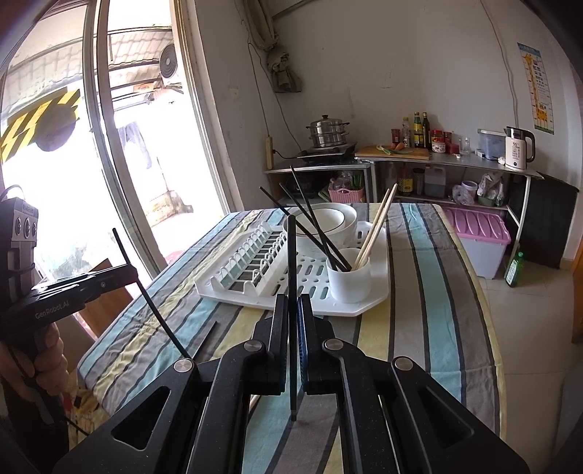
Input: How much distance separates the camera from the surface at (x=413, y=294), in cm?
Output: roughly 32.5 cm
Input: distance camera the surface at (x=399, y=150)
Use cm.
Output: roughly 115.0 cm
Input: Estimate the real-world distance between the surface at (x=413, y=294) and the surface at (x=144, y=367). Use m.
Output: roughly 0.476 m
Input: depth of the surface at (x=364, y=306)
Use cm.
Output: roughly 30.7 cm
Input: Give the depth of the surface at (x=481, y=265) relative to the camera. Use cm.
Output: roughly 101.1 cm
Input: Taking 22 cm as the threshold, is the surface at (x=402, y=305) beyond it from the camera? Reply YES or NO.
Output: YES
